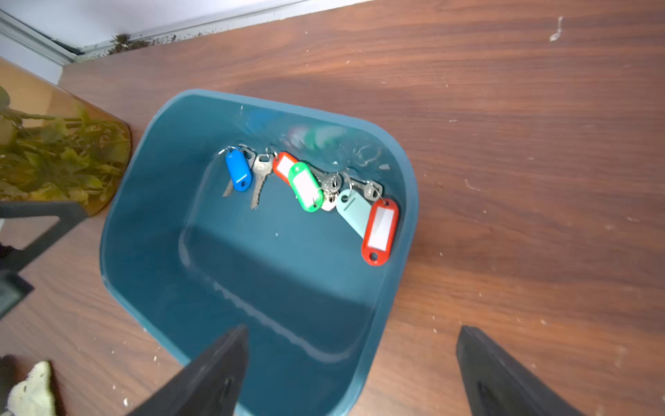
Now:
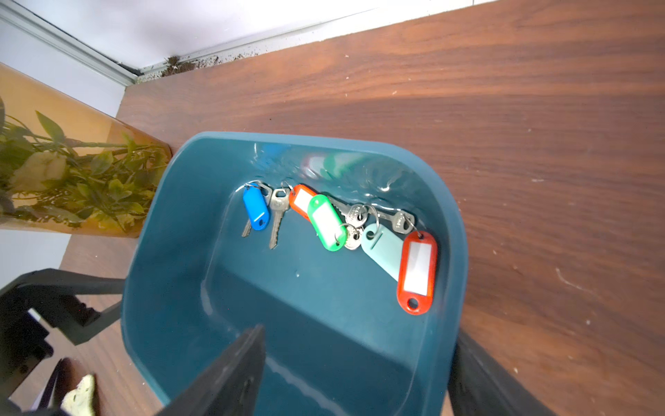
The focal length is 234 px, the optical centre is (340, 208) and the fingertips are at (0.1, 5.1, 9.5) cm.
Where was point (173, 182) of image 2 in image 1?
[157, 139]
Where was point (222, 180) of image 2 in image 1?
[205, 140]
